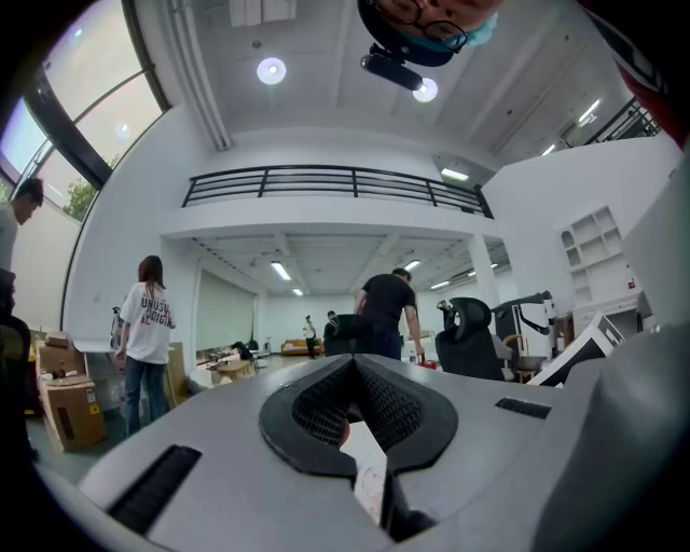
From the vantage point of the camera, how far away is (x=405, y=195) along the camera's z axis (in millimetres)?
2510

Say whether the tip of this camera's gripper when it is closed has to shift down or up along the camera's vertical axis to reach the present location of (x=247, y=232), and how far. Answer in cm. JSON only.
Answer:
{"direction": "up", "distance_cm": 63.9}

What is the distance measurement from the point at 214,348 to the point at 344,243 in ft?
12.212

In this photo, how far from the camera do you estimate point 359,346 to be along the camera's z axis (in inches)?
42.37

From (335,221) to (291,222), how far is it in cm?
55.3

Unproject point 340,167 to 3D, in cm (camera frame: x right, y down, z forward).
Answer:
(-15.5, -179.3, 243.9)

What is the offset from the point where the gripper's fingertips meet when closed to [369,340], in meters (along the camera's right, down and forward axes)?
(0.140, 0.437, 1.047)

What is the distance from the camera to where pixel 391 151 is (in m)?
2.988

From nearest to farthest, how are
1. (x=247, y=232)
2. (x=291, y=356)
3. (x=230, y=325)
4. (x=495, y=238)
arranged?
(x=247, y=232) → (x=495, y=238) → (x=230, y=325) → (x=291, y=356)

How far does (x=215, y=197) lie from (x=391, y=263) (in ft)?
13.409

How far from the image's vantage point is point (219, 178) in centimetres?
214.8

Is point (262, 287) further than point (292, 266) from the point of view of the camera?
Yes

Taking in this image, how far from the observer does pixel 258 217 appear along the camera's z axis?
6.078ft

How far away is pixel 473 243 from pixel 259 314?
6292mm

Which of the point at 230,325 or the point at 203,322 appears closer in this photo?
the point at 203,322

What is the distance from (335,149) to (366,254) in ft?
7.522

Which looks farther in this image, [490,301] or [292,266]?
[292,266]

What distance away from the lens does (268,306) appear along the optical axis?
5.744 metres

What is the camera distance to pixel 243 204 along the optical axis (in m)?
1.857

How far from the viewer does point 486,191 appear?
2.713 m

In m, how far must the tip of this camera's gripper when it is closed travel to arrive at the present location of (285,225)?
2.141

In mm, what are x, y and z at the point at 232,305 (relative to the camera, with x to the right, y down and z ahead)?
(-3223, 861, 3884)

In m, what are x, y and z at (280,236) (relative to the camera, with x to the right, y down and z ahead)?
(-1.054, -0.583, 2.360)

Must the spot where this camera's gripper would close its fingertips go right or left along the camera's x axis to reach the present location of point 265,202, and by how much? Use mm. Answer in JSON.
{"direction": "left", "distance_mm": 1113}

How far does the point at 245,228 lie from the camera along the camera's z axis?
187.7 cm

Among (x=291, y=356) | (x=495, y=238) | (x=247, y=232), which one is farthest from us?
(x=291, y=356)

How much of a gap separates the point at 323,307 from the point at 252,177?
4.896 m
